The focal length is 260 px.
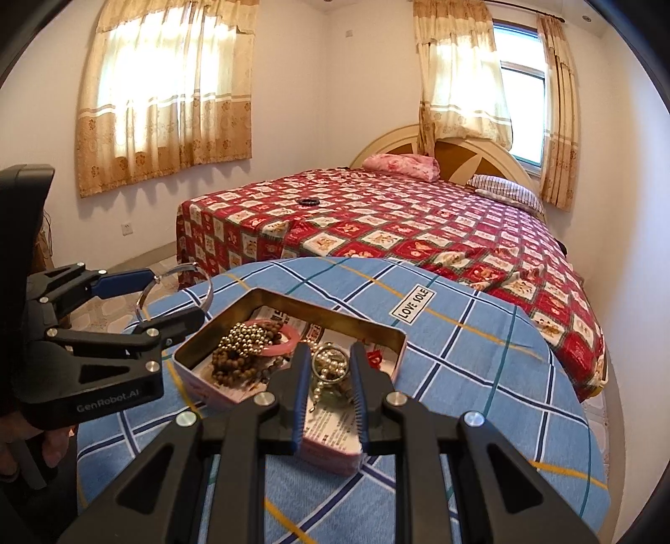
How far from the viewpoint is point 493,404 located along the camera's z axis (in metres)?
0.210

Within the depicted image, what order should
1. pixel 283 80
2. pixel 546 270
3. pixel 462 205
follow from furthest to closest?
pixel 283 80 > pixel 462 205 > pixel 546 270

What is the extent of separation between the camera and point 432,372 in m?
0.260

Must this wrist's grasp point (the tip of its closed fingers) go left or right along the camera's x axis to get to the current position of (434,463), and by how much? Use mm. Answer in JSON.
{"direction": "right", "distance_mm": 26}

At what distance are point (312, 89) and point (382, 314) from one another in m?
2.860

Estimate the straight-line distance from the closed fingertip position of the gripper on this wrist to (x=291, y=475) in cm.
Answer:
12.8

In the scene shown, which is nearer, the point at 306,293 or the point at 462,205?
the point at 306,293

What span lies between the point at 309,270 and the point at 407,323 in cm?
18.6

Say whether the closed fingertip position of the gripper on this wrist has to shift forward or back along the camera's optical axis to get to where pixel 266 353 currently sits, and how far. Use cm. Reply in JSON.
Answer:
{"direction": "forward", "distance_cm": 11.8}

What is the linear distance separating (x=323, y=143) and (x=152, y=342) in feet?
9.737

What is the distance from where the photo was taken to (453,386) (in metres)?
0.240

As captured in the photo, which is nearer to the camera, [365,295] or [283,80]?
[365,295]

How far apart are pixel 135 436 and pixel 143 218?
193.2 cm

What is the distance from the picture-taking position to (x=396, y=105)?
1935mm

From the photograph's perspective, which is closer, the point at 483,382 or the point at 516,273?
the point at 483,382

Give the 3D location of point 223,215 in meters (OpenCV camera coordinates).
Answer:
(-0.355, -0.239, 0.807)

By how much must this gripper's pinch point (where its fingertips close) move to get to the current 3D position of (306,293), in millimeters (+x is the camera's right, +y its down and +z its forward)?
(-31, -24, 252)

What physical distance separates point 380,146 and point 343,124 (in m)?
0.515

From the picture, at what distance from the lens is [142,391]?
8.8cm

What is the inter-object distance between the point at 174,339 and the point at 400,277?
1.190ft

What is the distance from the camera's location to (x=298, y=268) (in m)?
0.433

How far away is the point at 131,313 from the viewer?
1188mm

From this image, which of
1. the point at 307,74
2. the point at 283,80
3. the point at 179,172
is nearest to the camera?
the point at 179,172

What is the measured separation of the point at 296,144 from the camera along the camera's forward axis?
2.399 metres

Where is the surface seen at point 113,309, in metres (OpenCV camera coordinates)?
(-1.351, 0.152, 1.200)

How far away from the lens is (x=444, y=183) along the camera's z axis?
1797 mm

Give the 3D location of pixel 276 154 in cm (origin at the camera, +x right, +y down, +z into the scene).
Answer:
(-49.9, -129.4, 227.5)
